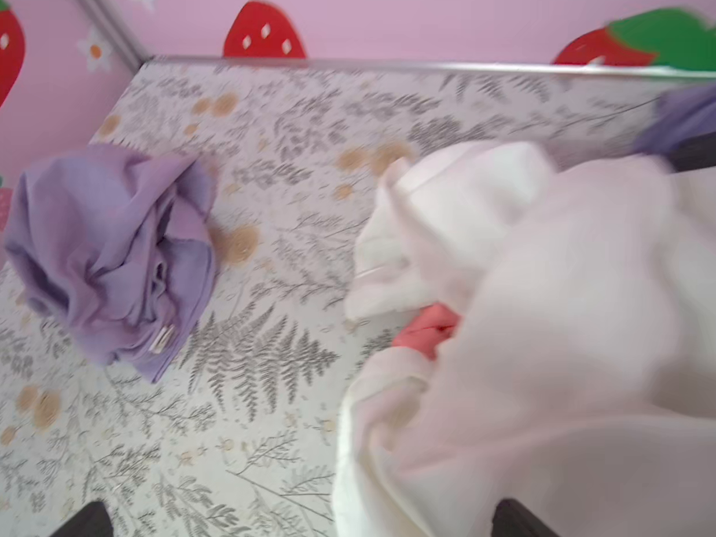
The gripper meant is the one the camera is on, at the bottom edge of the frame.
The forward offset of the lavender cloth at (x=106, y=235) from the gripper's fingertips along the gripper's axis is 0.308 metres.
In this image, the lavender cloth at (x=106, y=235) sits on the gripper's left.
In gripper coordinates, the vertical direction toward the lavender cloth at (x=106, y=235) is down.
